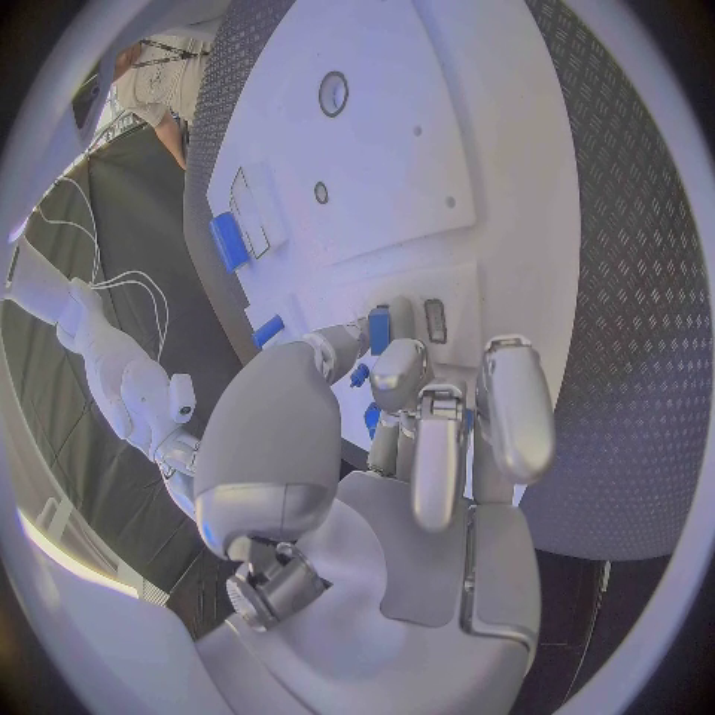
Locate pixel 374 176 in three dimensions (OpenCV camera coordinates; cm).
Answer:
(0.8, -7.7, 9.1)

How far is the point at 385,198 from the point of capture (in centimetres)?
9.5

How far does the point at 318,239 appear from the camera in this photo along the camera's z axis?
0.140 m

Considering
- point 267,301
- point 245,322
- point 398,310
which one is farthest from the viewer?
point 245,322

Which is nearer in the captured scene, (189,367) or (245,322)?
(245,322)

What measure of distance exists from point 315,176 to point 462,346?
0.421 feet

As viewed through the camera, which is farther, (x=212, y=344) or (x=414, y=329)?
(x=212, y=344)

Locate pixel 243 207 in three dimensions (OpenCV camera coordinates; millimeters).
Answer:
(-113, -117, 157)

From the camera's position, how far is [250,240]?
175 mm

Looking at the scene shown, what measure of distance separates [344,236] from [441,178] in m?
0.069

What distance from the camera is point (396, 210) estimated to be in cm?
9.5

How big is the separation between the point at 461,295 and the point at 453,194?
0.042 meters

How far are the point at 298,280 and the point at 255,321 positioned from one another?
0.489ft

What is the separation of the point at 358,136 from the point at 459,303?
91 mm

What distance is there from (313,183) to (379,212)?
0.054 m

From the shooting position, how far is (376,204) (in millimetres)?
100

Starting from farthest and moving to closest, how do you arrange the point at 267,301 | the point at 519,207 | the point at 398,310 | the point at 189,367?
the point at 189,367, the point at 267,301, the point at 398,310, the point at 519,207

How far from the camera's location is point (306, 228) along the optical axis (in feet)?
0.471

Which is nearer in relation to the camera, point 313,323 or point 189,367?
point 313,323

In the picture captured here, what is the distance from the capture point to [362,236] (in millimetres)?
116

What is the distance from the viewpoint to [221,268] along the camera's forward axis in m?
0.335

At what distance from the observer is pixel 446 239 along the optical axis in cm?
9.2

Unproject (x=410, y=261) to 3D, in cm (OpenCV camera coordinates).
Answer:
(3.0, -4.6, 11.2)
